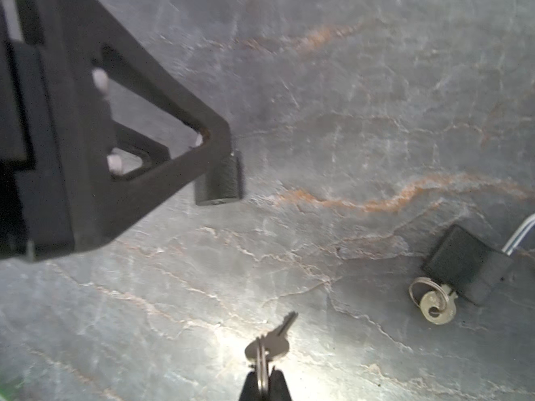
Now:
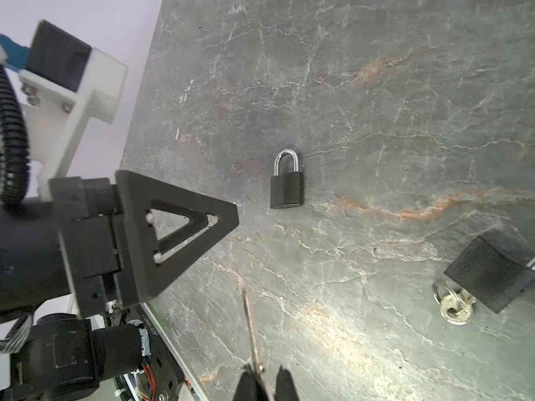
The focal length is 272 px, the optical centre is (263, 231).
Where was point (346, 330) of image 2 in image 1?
[310, 353]
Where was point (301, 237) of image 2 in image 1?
[240, 241]
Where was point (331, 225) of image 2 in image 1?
[280, 224]
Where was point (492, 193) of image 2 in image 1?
[457, 180]
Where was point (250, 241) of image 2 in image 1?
[164, 252]
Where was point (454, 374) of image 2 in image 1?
[438, 380]
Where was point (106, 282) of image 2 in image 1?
moved
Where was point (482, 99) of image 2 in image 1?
[438, 81]
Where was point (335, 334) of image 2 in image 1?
[297, 360]
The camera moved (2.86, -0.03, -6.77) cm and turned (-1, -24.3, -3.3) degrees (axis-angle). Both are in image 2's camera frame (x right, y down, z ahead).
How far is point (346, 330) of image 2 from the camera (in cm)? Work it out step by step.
In image 1: (310, 353)
Lens distortion: small, but non-square pixels can throw off triangulation
Depth: about 21.3 cm
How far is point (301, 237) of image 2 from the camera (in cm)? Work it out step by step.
In image 1: (240, 241)
Lens distortion: small
Corrected for the turn = (240, 241) rotated by (1, 24.3, 3.3) degrees = (359, 239)
Disparity in x = 359 - 301 = 58 px
Pixels from centre = 359 - 263 = 96 px
Depth = (focal length * move right - pixels from centre * move ahead) / disparity = (272 * 2.86 - 96 * (-6.77)) / 58 = (777.92 - (-649.92)) / 58 = 1427.84 / 58 = 24.6 cm
